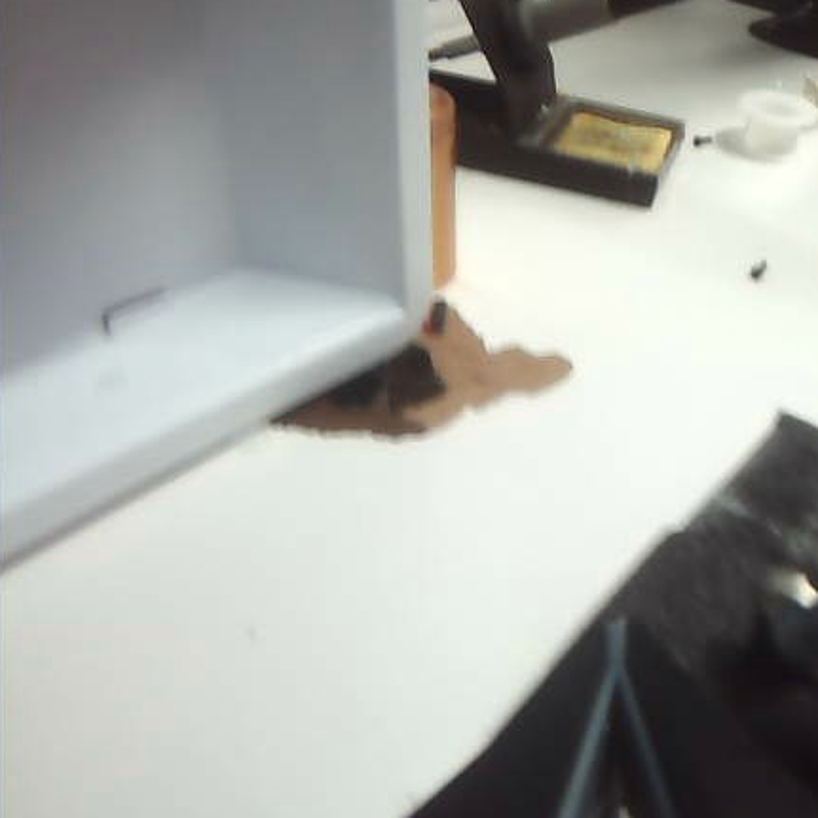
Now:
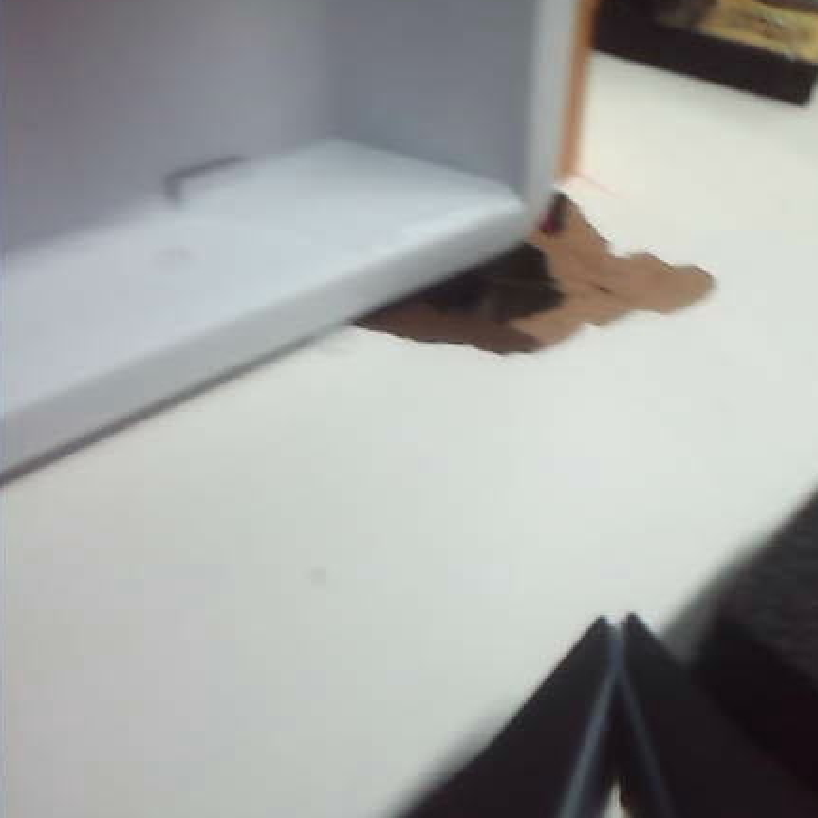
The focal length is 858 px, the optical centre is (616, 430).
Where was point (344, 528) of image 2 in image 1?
[267, 594]
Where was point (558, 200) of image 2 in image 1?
[438, 305]
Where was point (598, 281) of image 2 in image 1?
[475, 373]
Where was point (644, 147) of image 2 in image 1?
[512, 252]
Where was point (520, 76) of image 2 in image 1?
[395, 216]
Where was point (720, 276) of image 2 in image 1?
[577, 362]
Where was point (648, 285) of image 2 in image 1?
[516, 374]
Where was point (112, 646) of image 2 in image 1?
[81, 704]
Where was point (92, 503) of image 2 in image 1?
[52, 592]
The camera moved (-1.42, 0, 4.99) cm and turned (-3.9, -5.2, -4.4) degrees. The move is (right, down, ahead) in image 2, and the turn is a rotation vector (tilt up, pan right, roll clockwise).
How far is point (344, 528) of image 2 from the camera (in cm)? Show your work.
In image 1: (267, 594)
Lens distortion: small
With the camera's turn undone = (267, 594) rotated by (3.9, 5.2, 4.4) degrees = (349, 507)
Shift in y = 507 - 528 = -21 px
Pixels from centre = 507 - 430 = 77 px
Depth = (focal length * move down - pixels from centre * move ahead) / shift = (858 * 0 - 77 * 4.99) / (-21) = (0 - 384.23) / (-21) = -384.23 / (-21) = 18.3 cm
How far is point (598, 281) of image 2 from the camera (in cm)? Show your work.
In image 1: (475, 373)
Lens distortion: small
With the camera's turn undone = (475, 373) rotated by (3.9, 5.2, 4.4) degrees = (560, 307)
Shift in x = 560 - 598 = -38 px
Pixels from centre = 560 - 616 = -56 px
Depth = (focal length * move right - pixels from centre * move ahead) / shift = (858 * (-1.42) - (-56) * 4.99) / (-38) = (-1218.36 - (-279.44)) / (-38) = -938.92 / (-38) = 24.7 cm
